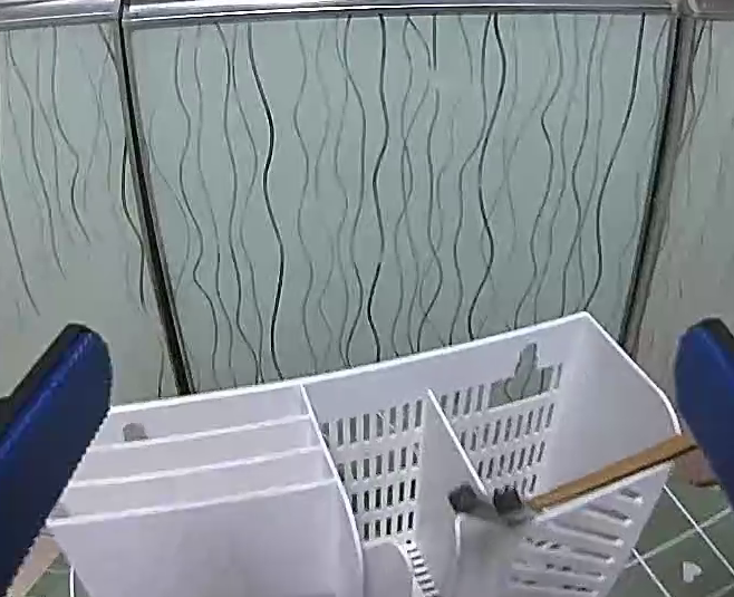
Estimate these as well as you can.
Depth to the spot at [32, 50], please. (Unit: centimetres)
About 47 centimeters
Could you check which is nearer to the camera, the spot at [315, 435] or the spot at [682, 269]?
The spot at [315, 435]
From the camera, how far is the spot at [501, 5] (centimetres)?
About 48 centimeters
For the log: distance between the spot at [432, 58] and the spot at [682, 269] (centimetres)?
About 33 centimeters
